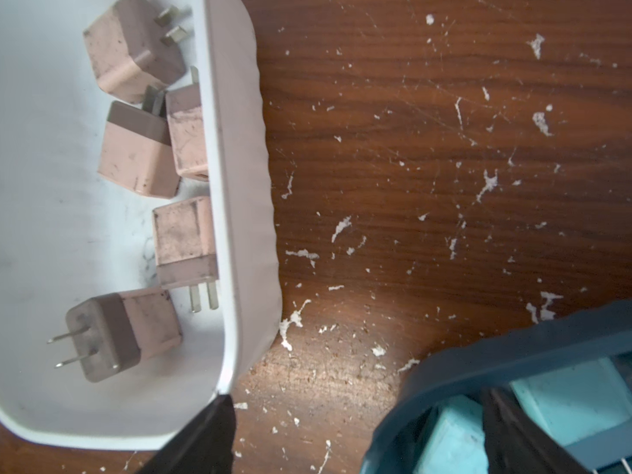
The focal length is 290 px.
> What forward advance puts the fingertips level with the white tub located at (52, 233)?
10.7 cm.
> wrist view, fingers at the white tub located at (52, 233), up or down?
Up.
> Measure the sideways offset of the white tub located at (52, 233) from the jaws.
Left 19.3 cm.
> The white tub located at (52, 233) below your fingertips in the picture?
No.
